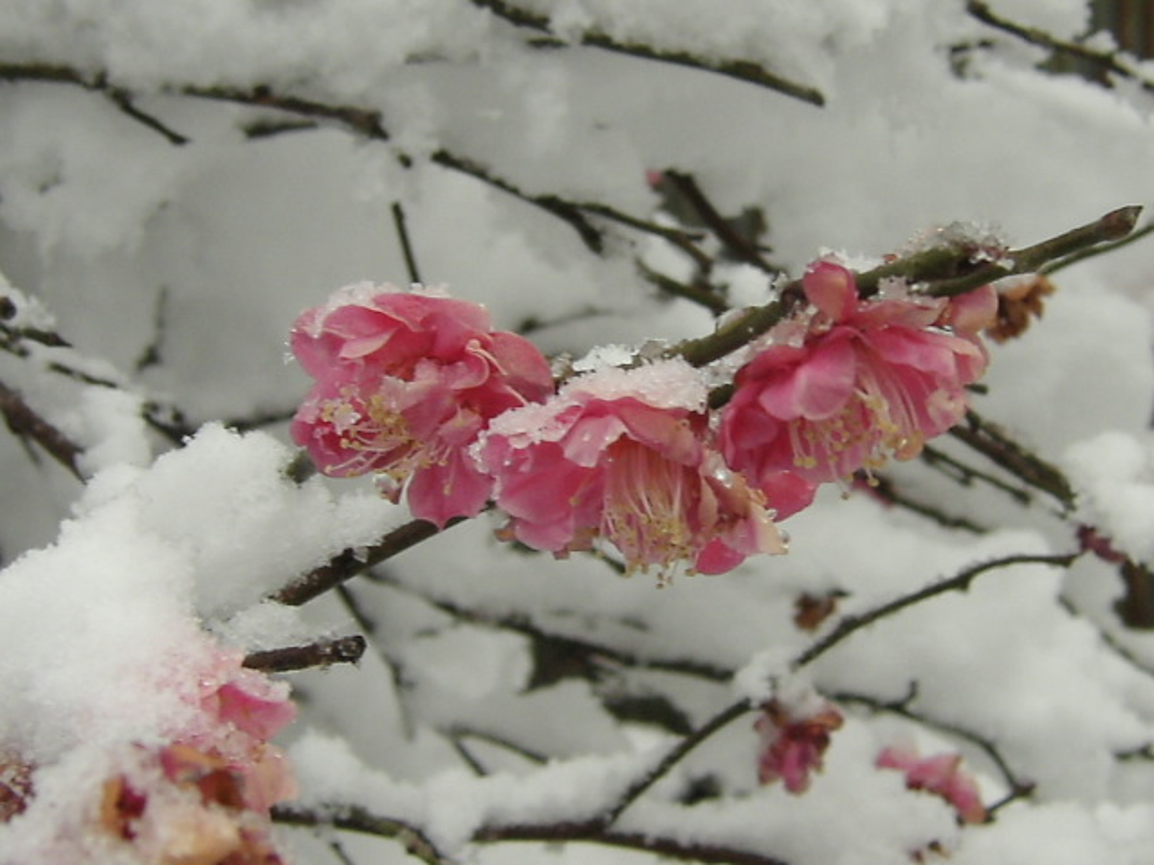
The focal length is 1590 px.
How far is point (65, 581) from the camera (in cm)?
11.9
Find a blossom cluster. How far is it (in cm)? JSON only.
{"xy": [631, 418], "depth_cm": 11.6}
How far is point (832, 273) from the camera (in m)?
0.115
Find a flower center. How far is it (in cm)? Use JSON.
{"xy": [648, 507], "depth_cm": 12.8}
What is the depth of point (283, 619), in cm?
12.7
